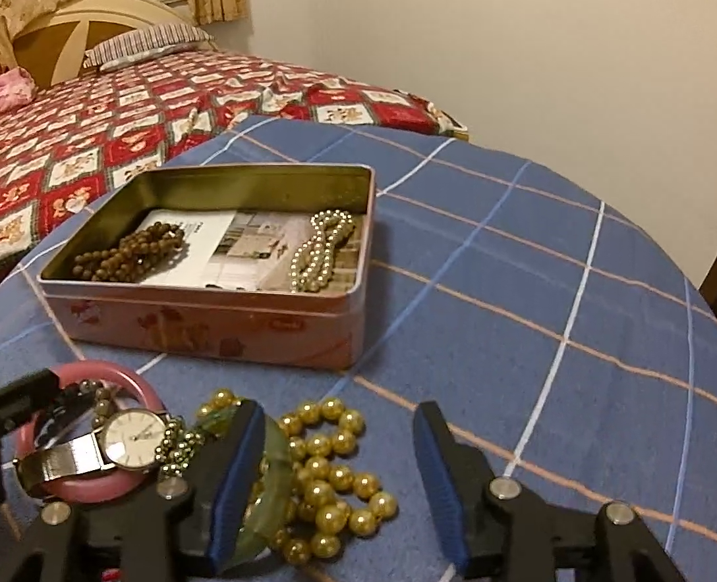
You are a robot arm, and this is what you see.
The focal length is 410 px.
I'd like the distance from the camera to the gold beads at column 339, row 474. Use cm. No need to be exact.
15 cm

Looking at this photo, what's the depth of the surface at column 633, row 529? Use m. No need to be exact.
0.06 m

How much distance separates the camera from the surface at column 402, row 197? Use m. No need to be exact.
0.35 m

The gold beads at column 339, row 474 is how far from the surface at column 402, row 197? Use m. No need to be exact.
0.26 m

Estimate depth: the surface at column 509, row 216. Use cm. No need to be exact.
33 cm

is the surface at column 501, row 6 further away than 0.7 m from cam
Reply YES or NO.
YES

